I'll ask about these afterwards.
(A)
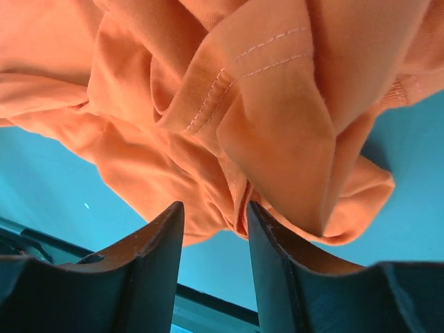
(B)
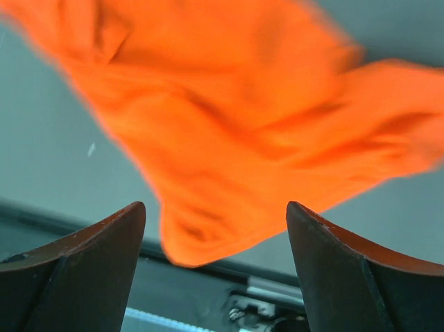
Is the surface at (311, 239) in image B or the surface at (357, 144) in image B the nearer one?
It's the surface at (311, 239) in image B.
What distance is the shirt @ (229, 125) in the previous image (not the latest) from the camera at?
Around 103 millimetres.
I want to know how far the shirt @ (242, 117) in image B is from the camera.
I'd say 270 millimetres.
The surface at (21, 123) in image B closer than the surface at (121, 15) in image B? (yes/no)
No
